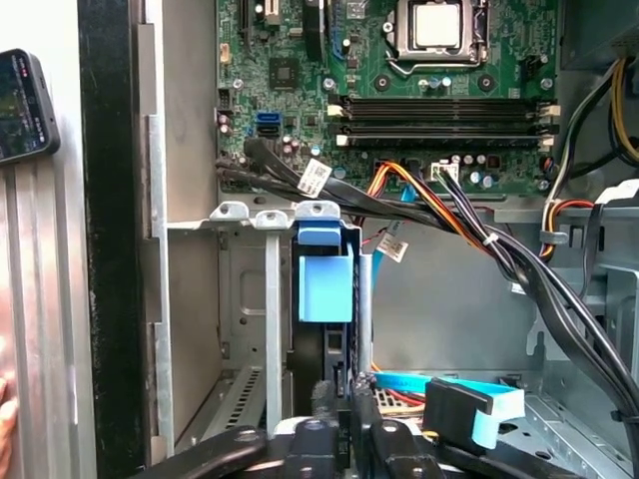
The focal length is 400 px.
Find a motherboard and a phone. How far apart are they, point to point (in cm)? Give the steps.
Motherboard: pixel (426, 85), depth: about 28.3 cm
Phone: pixel (30, 134), depth: about 29.6 cm
Gap in the image plane: about 29.8 cm
Depth gap = 29.6 - 28.3 = 1.3 cm
Distance = sqrt(gap in the image plane^2 + depth gap^2) = sqrt(29.8^2 + 1.3^2) = 29.8 cm
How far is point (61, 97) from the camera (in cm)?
30.5
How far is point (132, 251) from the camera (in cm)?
13.8
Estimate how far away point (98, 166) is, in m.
0.136
